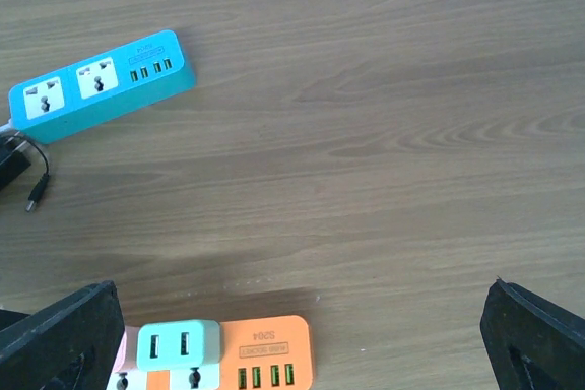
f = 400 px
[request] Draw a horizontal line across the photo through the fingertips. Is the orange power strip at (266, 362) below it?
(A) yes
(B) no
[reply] A
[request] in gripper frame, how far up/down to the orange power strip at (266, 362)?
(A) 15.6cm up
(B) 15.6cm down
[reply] B
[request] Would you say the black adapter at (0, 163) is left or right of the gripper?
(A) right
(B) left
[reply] B
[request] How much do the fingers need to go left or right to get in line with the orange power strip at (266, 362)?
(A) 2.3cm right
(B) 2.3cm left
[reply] B
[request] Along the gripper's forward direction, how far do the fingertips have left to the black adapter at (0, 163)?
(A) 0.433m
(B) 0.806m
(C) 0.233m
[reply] C
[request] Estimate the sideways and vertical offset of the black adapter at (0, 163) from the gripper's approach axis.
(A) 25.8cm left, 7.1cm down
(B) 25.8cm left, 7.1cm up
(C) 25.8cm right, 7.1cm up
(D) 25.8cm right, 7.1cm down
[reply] A
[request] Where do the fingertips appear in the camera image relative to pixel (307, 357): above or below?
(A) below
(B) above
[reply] B
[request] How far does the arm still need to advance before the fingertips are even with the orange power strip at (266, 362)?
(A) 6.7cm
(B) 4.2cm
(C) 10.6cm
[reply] C
